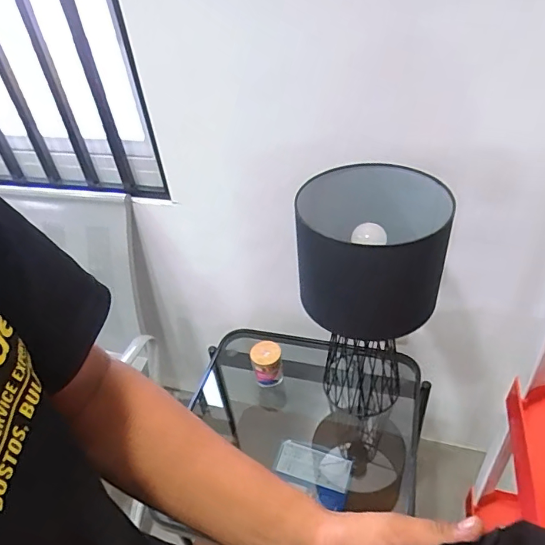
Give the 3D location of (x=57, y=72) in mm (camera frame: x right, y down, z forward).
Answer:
(-506, -472, 1048)

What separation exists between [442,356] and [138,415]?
1.016 metres

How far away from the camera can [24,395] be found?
0.775ft

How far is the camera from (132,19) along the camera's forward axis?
887 millimetres

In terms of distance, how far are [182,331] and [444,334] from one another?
30.88 inches

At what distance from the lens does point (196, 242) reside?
1.208 metres

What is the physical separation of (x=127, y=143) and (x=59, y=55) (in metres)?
0.260

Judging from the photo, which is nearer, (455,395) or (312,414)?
(455,395)

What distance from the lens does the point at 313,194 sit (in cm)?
75.0

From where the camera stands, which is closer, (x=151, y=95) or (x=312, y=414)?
(x=151, y=95)

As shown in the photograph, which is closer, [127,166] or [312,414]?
[127,166]

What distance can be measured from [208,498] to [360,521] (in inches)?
4.80

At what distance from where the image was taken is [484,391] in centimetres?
118.9

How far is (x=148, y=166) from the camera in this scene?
1191mm

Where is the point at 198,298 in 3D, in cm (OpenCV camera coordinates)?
(-22.1, 7.7, 132.9)

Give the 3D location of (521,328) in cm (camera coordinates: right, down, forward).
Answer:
(59.0, 13.3, 105.4)

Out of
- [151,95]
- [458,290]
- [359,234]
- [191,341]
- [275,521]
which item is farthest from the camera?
[191,341]

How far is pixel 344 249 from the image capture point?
2.173 ft

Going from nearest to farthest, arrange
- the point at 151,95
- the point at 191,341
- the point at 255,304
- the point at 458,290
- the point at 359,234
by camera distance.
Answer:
the point at 359,234, the point at 151,95, the point at 458,290, the point at 255,304, the point at 191,341

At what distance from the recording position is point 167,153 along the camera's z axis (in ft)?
3.511

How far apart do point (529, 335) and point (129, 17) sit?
112.3 cm

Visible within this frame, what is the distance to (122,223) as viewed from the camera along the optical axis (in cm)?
117.3

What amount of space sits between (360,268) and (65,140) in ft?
3.241
